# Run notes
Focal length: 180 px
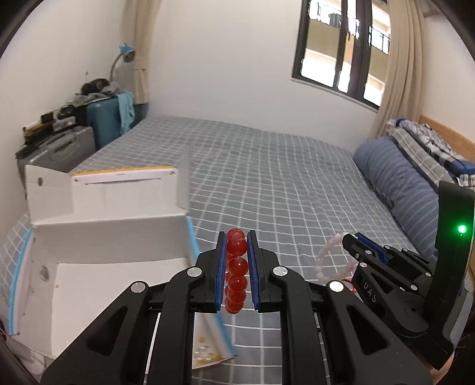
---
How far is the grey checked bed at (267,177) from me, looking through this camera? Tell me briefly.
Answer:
Estimated at 0.743 meters.
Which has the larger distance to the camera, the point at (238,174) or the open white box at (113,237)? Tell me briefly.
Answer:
the point at (238,174)
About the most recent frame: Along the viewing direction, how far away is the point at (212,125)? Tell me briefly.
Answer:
Somewhere near 1.092 meters.
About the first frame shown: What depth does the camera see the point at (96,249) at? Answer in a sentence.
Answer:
It's roughly 0.263 meters from the lens.
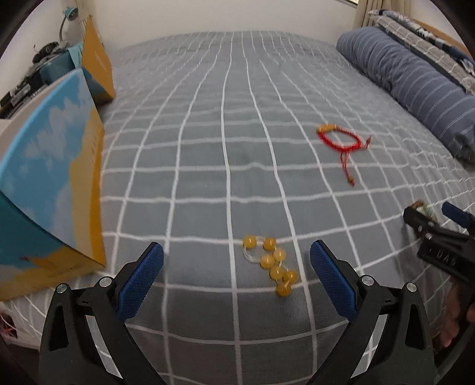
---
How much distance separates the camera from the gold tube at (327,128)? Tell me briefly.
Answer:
Depth: 0.213 meters.
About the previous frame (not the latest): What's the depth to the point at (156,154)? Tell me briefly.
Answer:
About 0.784 meters.
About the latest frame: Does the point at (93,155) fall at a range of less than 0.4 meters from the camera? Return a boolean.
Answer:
true
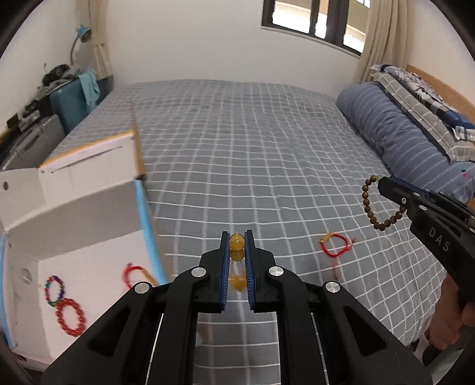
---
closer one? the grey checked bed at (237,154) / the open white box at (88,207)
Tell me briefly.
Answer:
The open white box, it seems.
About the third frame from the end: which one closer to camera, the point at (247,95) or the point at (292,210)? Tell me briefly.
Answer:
Looks like the point at (292,210).
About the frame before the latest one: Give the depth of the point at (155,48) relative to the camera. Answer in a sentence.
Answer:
The depth is 0.647 meters.
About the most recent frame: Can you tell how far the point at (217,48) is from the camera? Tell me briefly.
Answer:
Close to 0.825 meters.
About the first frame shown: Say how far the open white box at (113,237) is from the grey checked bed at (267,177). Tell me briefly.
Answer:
Looks like 0.609 meters.
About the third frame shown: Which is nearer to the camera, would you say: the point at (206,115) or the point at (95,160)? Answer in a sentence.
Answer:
The point at (95,160) is closer to the camera.
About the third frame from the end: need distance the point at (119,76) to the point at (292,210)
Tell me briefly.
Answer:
Estimated: 1.432 meters.
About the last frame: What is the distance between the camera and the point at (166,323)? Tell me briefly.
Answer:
Depth: 0.044 meters.
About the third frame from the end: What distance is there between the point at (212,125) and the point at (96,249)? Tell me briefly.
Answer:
Best guess: 0.997 meters.
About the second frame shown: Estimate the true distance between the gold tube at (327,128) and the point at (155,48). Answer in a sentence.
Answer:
My estimate is 0.969 meters.
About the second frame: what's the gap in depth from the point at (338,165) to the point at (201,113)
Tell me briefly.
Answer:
Looks like 0.057 meters.
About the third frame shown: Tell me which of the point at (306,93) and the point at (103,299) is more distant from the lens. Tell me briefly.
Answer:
the point at (306,93)
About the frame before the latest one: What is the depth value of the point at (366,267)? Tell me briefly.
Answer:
0.112 meters, roughly.
